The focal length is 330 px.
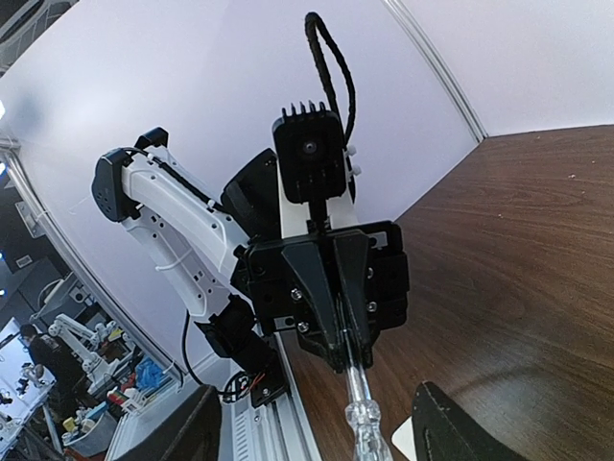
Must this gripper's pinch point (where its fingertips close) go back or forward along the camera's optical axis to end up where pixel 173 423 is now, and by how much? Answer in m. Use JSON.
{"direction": "back", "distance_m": 0.026}

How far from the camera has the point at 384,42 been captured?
2.347 feet

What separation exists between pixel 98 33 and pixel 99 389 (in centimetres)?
123.7

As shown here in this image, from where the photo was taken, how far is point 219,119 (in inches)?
26.06

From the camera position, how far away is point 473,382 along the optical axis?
0.878ft

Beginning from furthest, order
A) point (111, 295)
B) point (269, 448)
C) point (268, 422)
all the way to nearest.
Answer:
point (111, 295) → point (268, 422) → point (269, 448)

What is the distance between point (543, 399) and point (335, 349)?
0.222 metres

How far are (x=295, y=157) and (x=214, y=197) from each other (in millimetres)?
203

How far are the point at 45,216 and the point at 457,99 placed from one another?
1.083 meters

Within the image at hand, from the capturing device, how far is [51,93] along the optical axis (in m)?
0.558

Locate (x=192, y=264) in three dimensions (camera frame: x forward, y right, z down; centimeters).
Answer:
(44.3, -17.0, 5.2)

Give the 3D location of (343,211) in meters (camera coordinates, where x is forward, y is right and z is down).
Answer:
(0.207, 0.021, -0.010)

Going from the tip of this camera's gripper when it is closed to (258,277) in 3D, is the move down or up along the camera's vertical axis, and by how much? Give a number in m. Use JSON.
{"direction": "up", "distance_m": 0.025}

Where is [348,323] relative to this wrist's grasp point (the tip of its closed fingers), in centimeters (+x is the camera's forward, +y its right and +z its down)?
(4.7, 1.5, -1.3)

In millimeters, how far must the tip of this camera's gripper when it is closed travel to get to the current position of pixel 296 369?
427

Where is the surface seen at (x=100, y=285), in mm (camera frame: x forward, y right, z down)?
(652, -500, 136)

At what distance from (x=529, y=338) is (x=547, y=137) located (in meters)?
0.487

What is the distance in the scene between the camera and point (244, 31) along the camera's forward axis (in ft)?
2.111

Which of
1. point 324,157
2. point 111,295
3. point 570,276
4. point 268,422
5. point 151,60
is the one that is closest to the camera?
point 324,157

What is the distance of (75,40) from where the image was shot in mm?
550

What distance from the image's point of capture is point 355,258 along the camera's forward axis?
16.6 cm

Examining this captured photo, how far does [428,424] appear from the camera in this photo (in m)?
0.078

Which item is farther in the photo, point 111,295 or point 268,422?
point 111,295

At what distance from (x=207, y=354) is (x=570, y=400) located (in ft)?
2.379

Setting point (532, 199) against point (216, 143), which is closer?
point (532, 199)

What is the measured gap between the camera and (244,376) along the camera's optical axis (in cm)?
54.7
